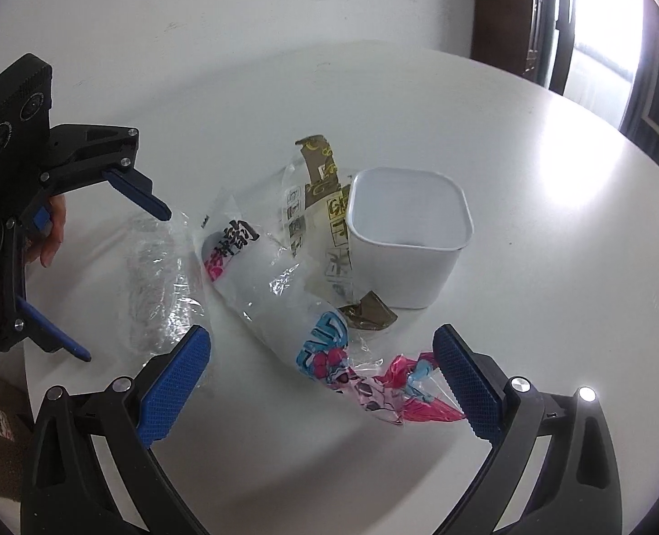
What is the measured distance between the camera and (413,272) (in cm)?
12.6

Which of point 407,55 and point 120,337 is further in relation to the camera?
point 407,55

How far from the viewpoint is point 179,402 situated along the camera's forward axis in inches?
2.95

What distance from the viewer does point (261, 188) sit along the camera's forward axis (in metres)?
0.220

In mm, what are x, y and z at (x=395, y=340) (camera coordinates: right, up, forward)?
(35, -39, 142)

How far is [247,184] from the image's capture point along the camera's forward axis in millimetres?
225

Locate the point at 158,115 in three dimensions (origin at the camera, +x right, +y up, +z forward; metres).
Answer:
(-0.347, 0.303, 0.419)

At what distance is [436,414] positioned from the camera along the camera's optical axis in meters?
0.101

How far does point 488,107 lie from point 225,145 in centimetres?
37.9

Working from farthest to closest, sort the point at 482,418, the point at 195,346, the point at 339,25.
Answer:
the point at 339,25
the point at 195,346
the point at 482,418

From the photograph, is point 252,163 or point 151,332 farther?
point 252,163

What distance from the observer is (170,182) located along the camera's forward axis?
9.63 inches

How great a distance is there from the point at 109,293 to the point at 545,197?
1.243 feet

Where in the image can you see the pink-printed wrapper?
(324, 350)

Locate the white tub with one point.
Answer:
[407, 246]

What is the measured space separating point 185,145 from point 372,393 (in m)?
0.346

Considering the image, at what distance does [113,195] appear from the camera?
0.249m

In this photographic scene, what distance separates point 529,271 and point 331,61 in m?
0.614

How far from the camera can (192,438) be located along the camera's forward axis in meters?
0.116
